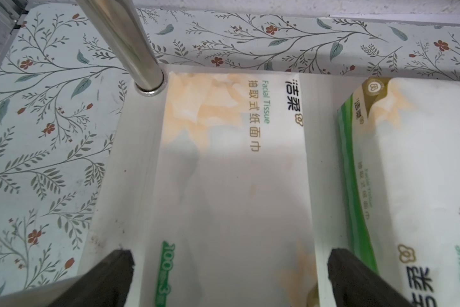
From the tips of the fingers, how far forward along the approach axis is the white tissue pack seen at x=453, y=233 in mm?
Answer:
10
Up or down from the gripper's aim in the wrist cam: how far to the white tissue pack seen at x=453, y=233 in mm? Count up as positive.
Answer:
4
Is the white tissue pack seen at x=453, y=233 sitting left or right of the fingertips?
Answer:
right
